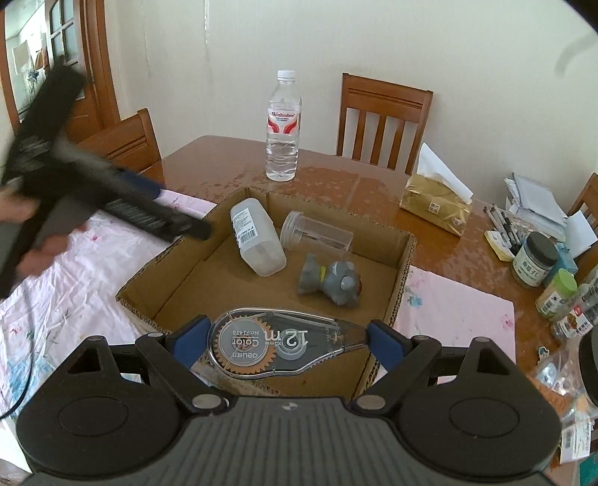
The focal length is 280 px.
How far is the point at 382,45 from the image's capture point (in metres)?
0.846

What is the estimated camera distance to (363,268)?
14.36 inches

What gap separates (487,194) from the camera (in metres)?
1.057

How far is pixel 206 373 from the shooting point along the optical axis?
0.225 metres

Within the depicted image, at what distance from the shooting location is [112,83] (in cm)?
137.0

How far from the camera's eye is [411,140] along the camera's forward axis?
1.032 meters

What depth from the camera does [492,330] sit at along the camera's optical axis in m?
0.297

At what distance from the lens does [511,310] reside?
31.7cm

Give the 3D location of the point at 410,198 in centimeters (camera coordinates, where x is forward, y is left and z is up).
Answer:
(46.0, -21.7, 10.3)

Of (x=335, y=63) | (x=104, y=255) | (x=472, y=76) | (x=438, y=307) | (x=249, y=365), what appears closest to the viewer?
(x=249, y=365)

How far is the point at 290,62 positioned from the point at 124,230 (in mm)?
1078

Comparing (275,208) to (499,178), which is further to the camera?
(499,178)

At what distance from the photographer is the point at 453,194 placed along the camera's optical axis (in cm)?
42.1

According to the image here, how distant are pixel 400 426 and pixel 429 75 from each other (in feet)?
4.077

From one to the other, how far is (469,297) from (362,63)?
3.461ft

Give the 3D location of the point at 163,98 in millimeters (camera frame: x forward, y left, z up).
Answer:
(1415, 793, 989)

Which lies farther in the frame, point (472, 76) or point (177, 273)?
point (472, 76)

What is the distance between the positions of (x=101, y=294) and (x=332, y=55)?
119.9 cm

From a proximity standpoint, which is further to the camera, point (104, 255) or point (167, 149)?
point (167, 149)

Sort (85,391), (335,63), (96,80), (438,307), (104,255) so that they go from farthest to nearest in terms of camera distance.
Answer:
(96,80)
(335,63)
(104,255)
(438,307)
(85,391)

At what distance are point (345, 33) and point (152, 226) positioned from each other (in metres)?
1.197

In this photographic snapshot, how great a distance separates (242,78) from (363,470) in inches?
58.66

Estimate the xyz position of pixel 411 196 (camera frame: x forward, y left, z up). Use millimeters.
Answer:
(455, -218, 107)
